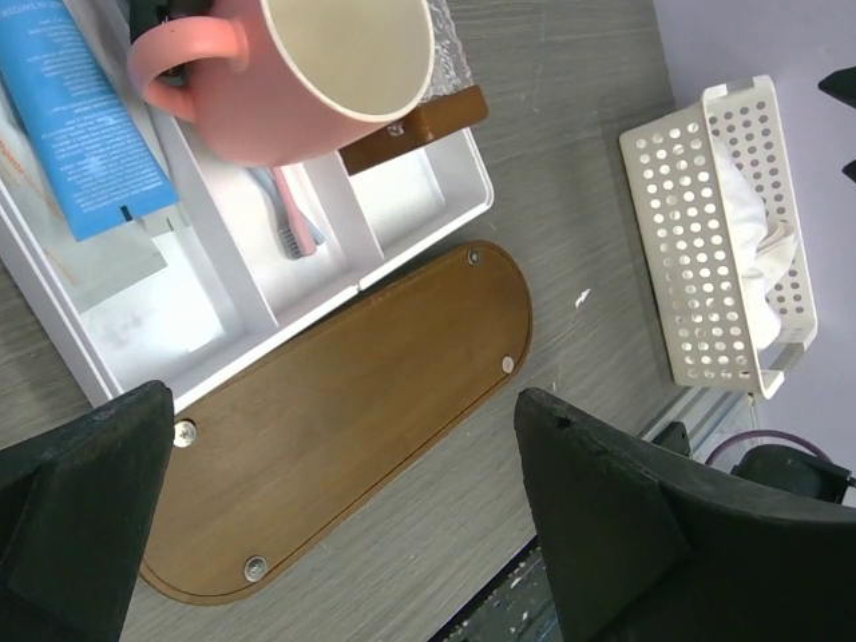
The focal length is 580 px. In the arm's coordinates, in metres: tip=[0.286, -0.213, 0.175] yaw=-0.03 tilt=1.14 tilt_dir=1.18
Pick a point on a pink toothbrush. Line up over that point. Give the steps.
Pink toothbrush: at (298, 241)
Going straight down, the gripper lands at: (144, 400)
Error right in the image ≈ 0.071 m
Error up in the image ≈ 0.086 m
Image right, in the arm's axes = (cos(yaw), sin(yaw)) = (cos(-0.03), sin(-0.03)) = (1.000, -0.030)
Image up, in the arm's axes = (-sin(yaw), cos(yaw)) = (0.030, 1.000)
Move = error right × image right + error up × image up = 0.071 × (1.000, -0.030) + 0.086 × (0.030, 1.000) = (0.074, 0.084) m
Target = tip + move = (0.286, -0.213) + (0.074, 0.084) = (0.360, -0.129) m
Length of the move = √(0.074² + 0.084²) = 0.112 m
Already lined up (within 0.02 m)? 0.112 ≥ 0.02, so no
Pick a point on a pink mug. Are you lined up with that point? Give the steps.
Pink mug: at (341, 74)
Going straight down, the gripper lands at: (144, 400)
Error right in the image ≈ 0.040 m
Error up in the image ≈ 0.132 m
Image right, in the arm's axes = (cos(yaw), sin(yaw)) = (cos(-0.03), sin(-0.03)) = (1.000, -0.030)
Image up, in the arm's axes = (-sin(yaw), cos(yaw)) = (0.030, 1.000)
Move = error right × image right + error up × image up = 0.040 × (1.000, -0.030) + 0.132 × (0.030, 1.000) = (0.044, 0.131) m
Target = tip + move = (0.286, -0.213) + (0.044, 0.131) = (0.330, -0.082) m
Length of the move = √(0.044² + 0.131²) = 0.138 m
Lined up (within 0.02 m)? 0.138 ≥ 0.02, so no
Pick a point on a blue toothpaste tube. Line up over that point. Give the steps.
Blue toothpaste tube: at (109, 181)
Going straight down, the gripper lands at: (144, 400)
Error right in the image ≈ -0.035 m
Error up in the image ≈ 0.085 m
Image right, in the arm's axes = (cos(yaw), sin(yaw)) = (cos(-0.03), sin(-0.03)) = (1.000, -0.030)
Image up, in the arm's axes = (-sin(yaw), cos(yaw)) = (0.030, 1.000)
Move = error right × image right + error up × image up = -0.035 × (1.000, -0.030) + 0.085 × (0.030, 1.000) = (-0.032, 0.086) m
Target = tip + move = (0.286, -0.213) + (-0.032, 0.086) = (0.254, -0.127) m
Length of the move = √((-0.032)² + 0.086²) = 0.092 m
Already lined up (within 0.02 m)? 0.092 ≥ 0.02, so no
